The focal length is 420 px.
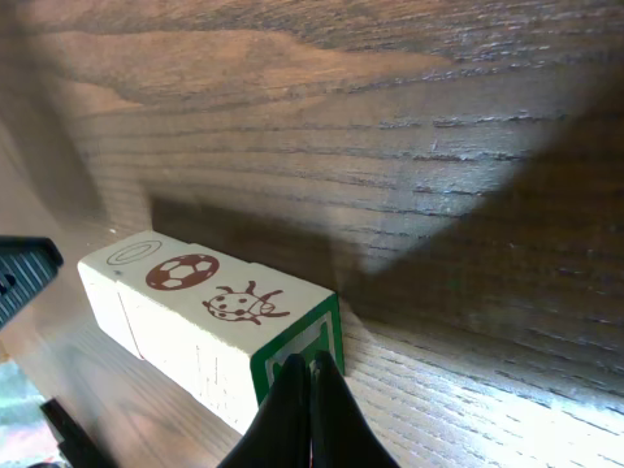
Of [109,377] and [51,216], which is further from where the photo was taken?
[109,377]

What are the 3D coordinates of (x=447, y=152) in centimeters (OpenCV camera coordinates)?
(2.3, -1.4, 7.2)

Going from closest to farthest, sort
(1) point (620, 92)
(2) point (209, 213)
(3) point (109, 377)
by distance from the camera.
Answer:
(1) point (620, 92) < (2) point (209, 213) < (3) point (109, 377)

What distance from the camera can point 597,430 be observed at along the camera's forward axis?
74mm

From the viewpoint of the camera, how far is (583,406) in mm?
73

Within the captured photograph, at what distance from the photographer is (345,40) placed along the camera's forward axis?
77mm

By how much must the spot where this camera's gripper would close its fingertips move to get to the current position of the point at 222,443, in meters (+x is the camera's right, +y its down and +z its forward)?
(-0.040, 0.067, 0.107)

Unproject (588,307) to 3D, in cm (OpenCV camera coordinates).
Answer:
(4.3, 1.2, 6.7)

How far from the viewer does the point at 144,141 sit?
0.140 m

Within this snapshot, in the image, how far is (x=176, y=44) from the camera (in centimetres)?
10.9

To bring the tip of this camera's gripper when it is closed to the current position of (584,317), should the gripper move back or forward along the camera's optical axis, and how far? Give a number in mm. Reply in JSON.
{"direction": "back", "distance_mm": 27}

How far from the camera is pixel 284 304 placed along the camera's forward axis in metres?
0.102

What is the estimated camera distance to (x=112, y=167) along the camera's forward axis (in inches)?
6.45

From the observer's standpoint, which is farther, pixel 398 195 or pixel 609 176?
pixel 398 195

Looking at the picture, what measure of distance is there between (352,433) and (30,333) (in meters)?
0.579

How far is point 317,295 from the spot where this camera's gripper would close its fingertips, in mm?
22

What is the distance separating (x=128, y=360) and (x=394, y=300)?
21.8 cm

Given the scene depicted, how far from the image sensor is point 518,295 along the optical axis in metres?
0.074

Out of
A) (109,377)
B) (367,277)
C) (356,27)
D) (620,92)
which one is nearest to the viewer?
(620,92)

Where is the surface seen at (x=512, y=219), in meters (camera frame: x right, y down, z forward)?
(0.033, -0.002, 0.069)

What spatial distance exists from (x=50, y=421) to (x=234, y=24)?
65.6 cm

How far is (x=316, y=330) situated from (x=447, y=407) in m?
0.034

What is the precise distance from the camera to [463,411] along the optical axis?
0.092 meters

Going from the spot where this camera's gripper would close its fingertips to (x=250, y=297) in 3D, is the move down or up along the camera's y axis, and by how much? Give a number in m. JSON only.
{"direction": "up", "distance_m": 0.018}

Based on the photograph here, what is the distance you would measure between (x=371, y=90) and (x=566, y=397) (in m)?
0.065

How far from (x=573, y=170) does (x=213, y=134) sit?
8.5 cm

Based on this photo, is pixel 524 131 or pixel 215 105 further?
pixel 215 105
